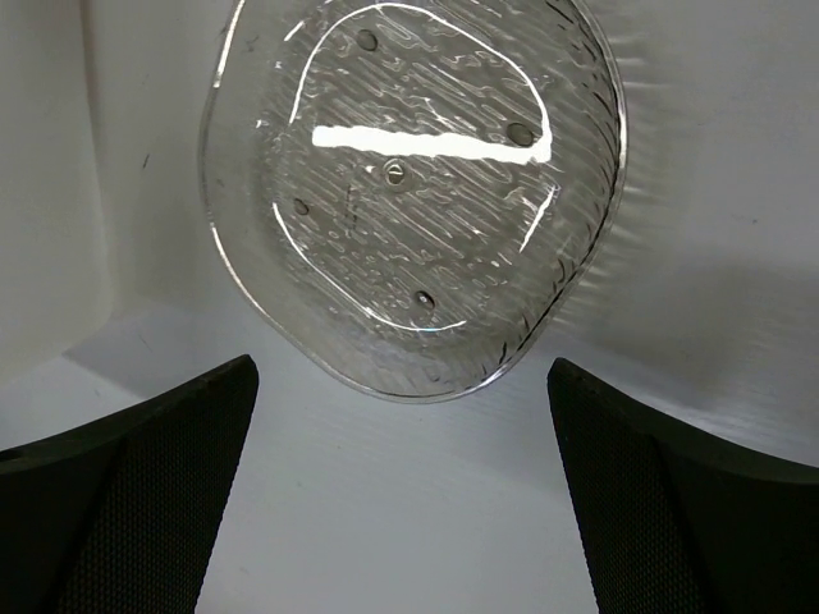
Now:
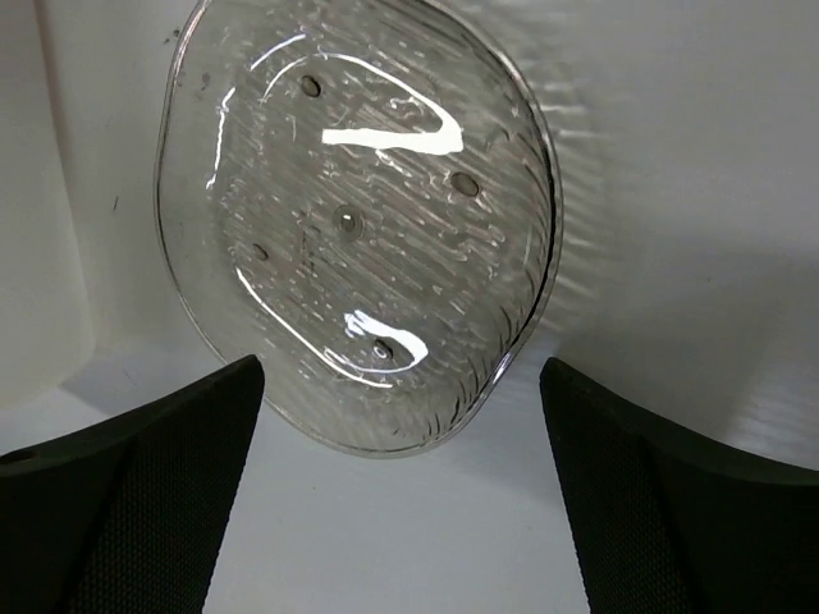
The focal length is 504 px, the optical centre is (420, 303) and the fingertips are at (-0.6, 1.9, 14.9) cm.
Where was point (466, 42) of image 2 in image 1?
out of view
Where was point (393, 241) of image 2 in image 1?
[442, 191]
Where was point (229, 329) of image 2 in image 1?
[263, 284]
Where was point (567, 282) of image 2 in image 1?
[618, 228]
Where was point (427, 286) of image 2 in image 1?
[475, 235]
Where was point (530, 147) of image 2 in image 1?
[596, 97]
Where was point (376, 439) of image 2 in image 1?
[413, 386]
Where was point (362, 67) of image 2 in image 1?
[424, 18]
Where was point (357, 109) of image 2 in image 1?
[413, 61]
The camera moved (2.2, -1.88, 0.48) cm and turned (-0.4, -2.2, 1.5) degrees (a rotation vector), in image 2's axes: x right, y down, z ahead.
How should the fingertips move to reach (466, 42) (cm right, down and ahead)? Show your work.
In image 1: out of view, so can't triangulate
Depth ≈ 13.5 cm
Right of the camera = (x − centre x) × depth / focal length = (466 − 420) × 13.5 / 504 = 1.2 cm
Down from the camera = (y − centre y) × depth / focal length = (42 − 303) × 13.5 / 504 = -7.0 cm
Offset = (right, down, depth) − fingertips = (1.2, -7.0, 13.5) − (-0.6, 1.9, 14.9) = (1.8, -8.9, -1.4) cm
Between the fingers? no
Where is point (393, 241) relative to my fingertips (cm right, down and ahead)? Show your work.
In image 1: (442, 191)
Lens distortion: small
With the camera's turn undone = (442, 191) rotated by (0.4, 2.2, -1.5) degrees = (458, 186)
Parallax in x = 458 − 393 = 65 px
Pixels from centre = 458 − 420 = 38 px
Depth = (focal length × move right − pixels from centre × move ahead) / parallax = (504 × 2.2 − 38 × 0.48) / 65 = (1108.8 − 18.24) / 65 = 1090.56 / 65 = 16.8 cm
Right of the camera = (x − centre x) × depth / focal length = (393 − 420) × 16.8 / 504 = -0.9 cm
Down from the camera = (y − centre y) × depth / focal length = (241 − 303) × 16.8 / 504 = -2.1 cm
Offset = (right, down, depth) − fingertips = (-0.9, -2.1, 16.8) − (-0.6, 1.9, 14.9) = (-0.3, -4.0, 1.9) cm
Between the fingers? no
